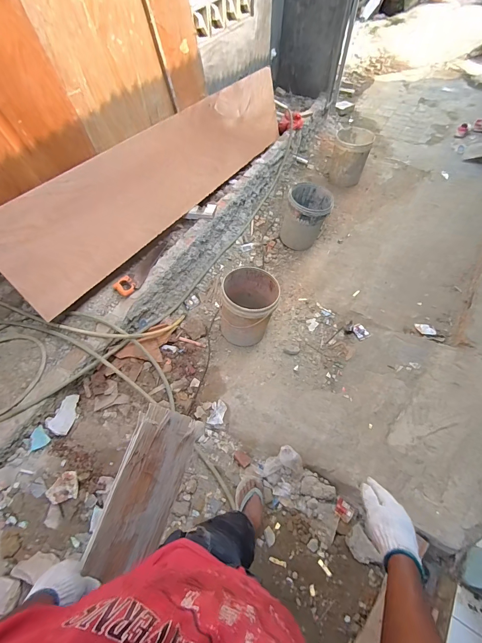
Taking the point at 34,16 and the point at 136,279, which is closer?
the point at 34,16

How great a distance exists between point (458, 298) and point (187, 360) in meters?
1.843

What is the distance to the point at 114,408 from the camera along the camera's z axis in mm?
1635

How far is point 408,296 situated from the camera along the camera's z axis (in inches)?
85.28

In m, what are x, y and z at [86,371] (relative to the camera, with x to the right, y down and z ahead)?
(-0.820, 0.265, 1.651)

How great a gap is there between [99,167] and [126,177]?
176mm

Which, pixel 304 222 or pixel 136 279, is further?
pixel 304 222

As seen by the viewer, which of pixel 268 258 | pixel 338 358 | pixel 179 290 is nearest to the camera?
pixel 338 358

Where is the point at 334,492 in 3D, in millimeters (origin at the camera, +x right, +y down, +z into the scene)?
(427, 778, 1417)

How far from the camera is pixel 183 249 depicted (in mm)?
2057

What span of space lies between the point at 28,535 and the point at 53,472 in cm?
25.4

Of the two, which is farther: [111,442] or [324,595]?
[111,442]

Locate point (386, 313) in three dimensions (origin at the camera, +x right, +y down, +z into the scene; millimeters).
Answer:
(979, -55, 2089)

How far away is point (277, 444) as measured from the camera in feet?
5.145

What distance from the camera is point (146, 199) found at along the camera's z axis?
1.955m

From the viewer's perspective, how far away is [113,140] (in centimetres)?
167.7

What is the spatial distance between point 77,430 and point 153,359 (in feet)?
1.683

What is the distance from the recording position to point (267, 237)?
2587 millimetres

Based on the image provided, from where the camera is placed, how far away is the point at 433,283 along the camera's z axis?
7.271ft

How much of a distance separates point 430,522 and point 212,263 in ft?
6.323

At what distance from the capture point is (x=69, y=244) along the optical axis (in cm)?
164.0

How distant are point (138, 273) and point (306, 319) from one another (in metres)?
1.125

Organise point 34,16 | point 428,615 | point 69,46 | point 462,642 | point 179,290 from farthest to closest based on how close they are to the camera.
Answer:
point 179,290 > point 69,46 > point 34,16 > point 462,642 > point 428,615
